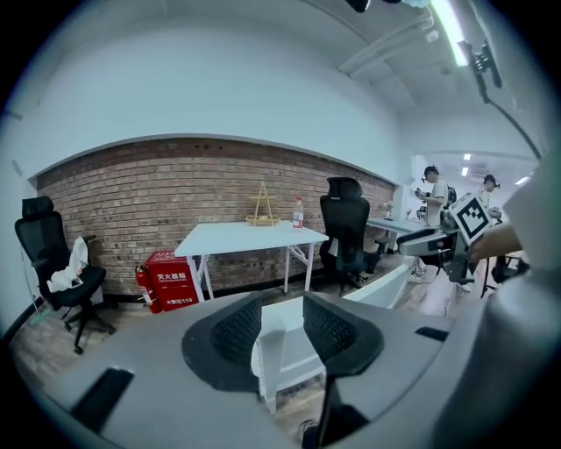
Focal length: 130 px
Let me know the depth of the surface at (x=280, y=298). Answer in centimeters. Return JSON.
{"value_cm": 124.3}
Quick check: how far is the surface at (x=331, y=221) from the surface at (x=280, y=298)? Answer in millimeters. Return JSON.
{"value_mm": 903}
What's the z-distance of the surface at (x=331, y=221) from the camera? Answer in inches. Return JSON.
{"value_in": 45.1}
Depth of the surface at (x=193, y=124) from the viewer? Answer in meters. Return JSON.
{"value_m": 0.697}
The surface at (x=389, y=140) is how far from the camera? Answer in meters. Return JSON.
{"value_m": 1.691}
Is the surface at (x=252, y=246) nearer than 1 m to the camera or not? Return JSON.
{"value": true}
